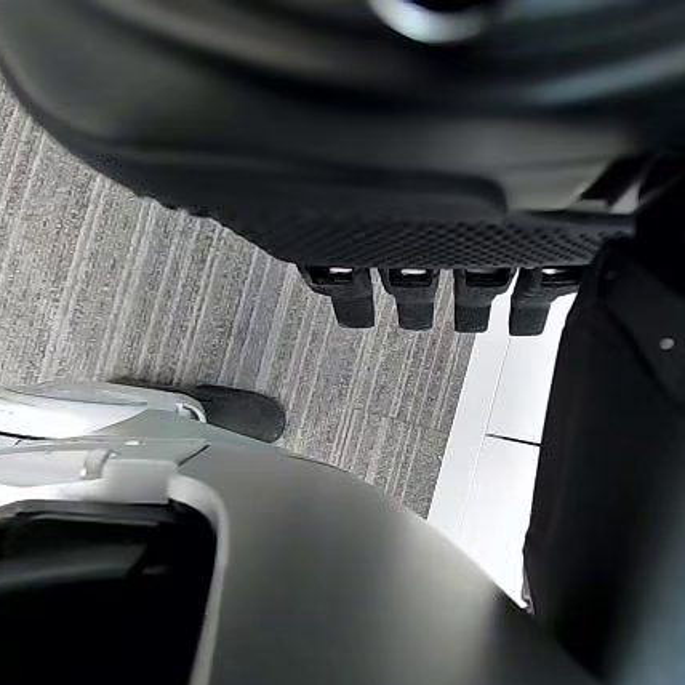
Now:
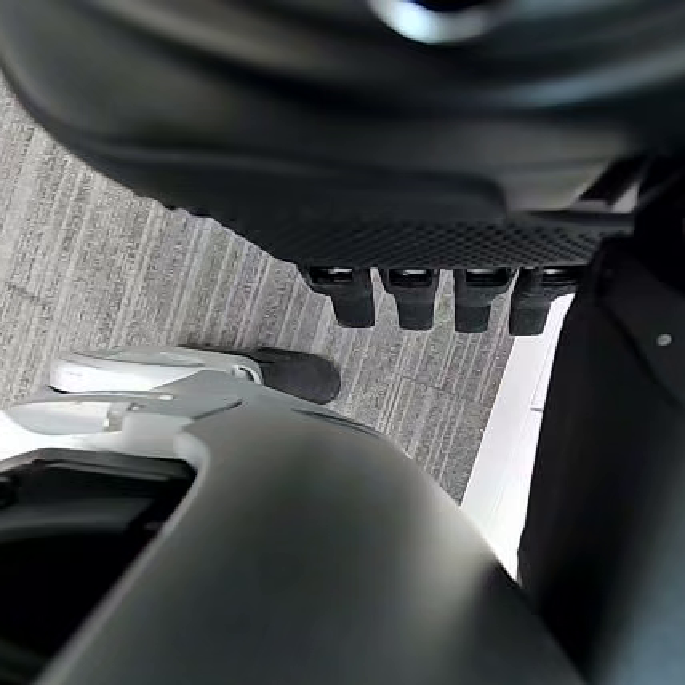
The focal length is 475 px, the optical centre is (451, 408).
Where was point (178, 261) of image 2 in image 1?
[106, 303]
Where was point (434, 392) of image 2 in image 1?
[388, 422]
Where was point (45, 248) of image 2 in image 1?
out of view
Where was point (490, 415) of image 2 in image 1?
[448, 442]
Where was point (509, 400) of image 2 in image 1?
[466, 426]
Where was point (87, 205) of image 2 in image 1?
[6, 251]
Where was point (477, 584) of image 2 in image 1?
on the gripper
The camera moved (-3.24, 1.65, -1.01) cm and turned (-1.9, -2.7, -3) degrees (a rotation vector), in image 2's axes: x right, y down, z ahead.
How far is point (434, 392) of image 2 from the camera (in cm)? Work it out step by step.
Same point in image 1: (388, 422)
Lens distortion: small
Corrected for the turn = (388, 422) rotated by (1.9, 2.7, 3) degrees = (410, 404)
Parallax in x = 410 - 434 = -24 px
Pixels from centre = 410 - 451 = -41 px
Depth = (focal length * move right - pixels from centre * move ahead) / parallax = (475 * (-3.24) - (-41) * (-1.01)) / (-24) = (-1539 - 41.41) / (-24) = -1580.41 / (-24) = 65.9 cm
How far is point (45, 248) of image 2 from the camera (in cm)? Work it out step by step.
Same point in image 1: out of view, so can't triangulate
Depth ~ 46.5 cm
